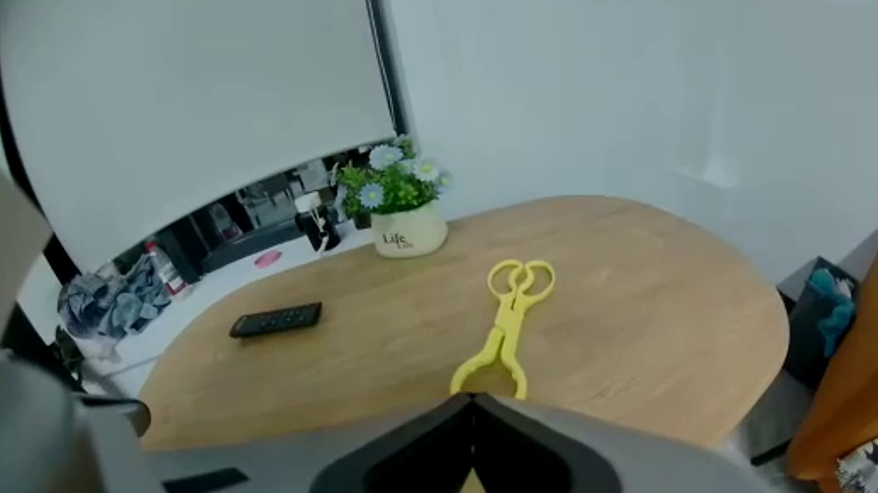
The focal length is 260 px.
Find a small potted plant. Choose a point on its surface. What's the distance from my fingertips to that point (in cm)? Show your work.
Where the fingertips would meet: pixel (454, 389), depth ~ 10.7 cm
Small potted plant: pixel (399, 183), depth ~ 33.0 cm
Forward = object depth - fingertip depth = 33.0 - 10.7 = 22.3 cm
Right of the fingertips ~ -8.9 cm
Down from the fingertips ~ -16.9 cm
Straight-line distance = sqrt(forward**2 + right**2 + down**2) = sqrt(22.3**2 + (-8.9)**2 + (-16.9)**2) = 29.4 cm
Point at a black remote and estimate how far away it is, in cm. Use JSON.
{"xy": [294, 317], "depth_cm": 29.5}
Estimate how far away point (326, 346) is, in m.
0.269
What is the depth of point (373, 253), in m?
0.445
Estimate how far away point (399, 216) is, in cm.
37.0
